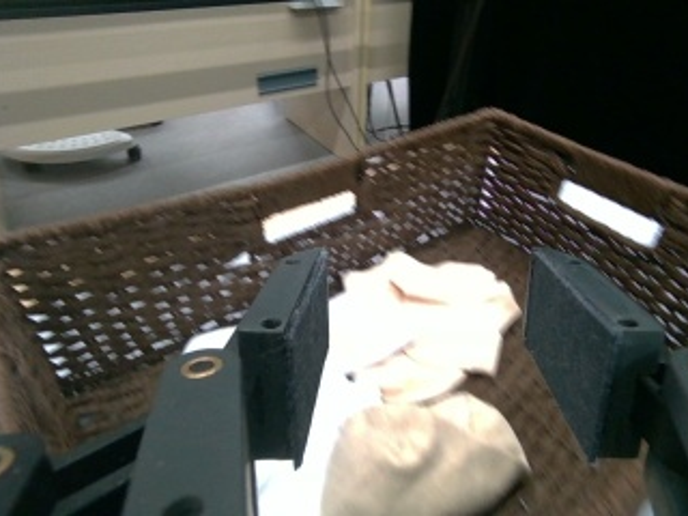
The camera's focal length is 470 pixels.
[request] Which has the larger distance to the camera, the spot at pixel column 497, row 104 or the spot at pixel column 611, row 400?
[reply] spot at pixel column 497, row 104
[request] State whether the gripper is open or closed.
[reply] It is open.
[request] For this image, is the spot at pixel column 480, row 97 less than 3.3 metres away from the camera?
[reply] yes
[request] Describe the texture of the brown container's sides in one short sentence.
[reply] The sides have a woven, wicker-like texture with small gaps.
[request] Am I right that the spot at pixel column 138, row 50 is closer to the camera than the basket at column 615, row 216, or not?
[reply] no
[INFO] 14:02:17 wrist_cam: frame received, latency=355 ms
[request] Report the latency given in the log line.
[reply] 355 ms
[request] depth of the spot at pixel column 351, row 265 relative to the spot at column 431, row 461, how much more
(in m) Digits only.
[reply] 0.164
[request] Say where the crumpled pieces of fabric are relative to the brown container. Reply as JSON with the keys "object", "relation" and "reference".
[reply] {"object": "crumpled fabric pieces", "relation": "in", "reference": "brown container"}
